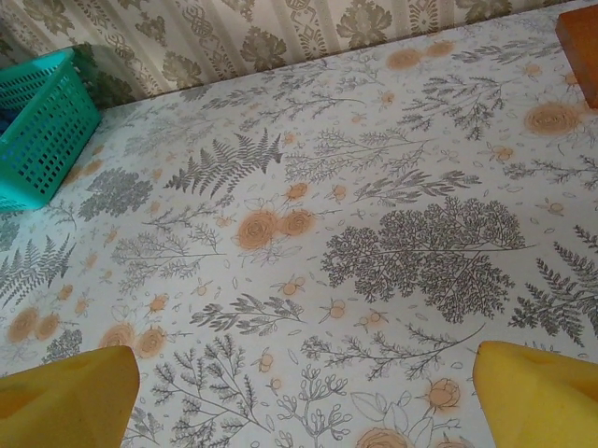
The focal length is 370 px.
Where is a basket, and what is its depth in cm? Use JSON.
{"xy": [38, 120], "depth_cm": 49.0}
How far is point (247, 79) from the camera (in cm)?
52.2
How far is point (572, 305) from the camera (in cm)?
23.2
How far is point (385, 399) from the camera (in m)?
0.240
